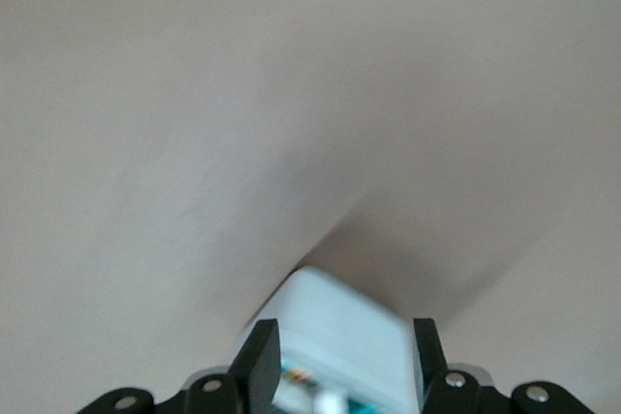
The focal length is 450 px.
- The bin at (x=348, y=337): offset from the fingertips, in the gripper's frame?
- 12 mm to the left, 118 mm down, 239 mm forward
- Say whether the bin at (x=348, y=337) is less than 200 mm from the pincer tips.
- no
